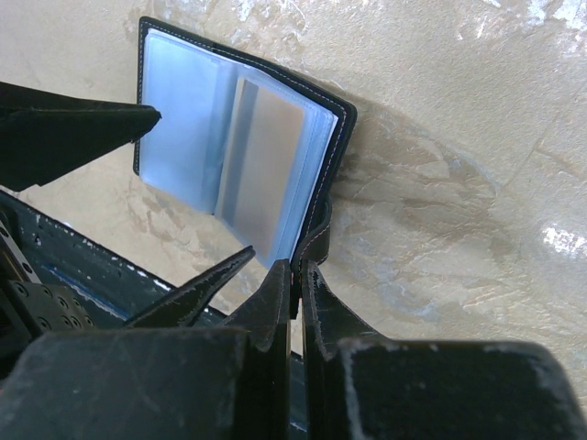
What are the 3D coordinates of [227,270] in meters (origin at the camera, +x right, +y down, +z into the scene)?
(-0.032, 0.020, 0.157)

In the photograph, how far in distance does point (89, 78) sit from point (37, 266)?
9.56 inches

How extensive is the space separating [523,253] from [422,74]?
0.093 meters

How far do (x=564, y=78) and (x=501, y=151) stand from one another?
33mm

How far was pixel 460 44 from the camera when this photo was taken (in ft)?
0.481

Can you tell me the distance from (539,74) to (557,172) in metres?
0.040

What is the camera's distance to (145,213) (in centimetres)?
28.0

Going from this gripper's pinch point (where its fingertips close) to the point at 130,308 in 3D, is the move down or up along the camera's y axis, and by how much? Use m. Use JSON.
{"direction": "down", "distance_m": 0.059}

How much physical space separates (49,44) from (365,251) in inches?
10.70

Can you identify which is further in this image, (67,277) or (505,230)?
(67,277)

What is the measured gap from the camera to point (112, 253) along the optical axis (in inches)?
12.66

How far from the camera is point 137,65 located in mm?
230

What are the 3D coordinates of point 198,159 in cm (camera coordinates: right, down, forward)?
(-6.1, -4.0, 21.4)

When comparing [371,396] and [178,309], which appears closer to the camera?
[371,396]

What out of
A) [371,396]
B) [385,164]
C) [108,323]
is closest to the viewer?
[371,396]

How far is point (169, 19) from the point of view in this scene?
206 mm

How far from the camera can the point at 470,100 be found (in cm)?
15.2

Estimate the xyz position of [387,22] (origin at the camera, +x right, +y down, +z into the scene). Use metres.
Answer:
(0.038, -0.089, 0.156)

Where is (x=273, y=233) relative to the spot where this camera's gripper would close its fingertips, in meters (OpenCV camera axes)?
(-0.013, -0.014, 0.042)

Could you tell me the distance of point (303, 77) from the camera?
0.598 ft

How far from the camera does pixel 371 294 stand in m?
0.211

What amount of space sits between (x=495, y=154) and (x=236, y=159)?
0.129m

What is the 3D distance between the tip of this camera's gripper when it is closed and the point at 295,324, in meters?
0.112

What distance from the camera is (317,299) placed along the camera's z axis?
0.328 ft

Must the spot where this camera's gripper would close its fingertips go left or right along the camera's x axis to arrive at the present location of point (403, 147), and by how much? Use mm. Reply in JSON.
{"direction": "right", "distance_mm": 50}

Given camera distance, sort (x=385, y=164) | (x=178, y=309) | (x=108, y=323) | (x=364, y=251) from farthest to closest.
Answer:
(x=108, y=323) → (x=364, y=251) → (x=385, y=164) → (x=178, y=309)

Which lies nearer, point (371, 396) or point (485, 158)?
point (371, 396)
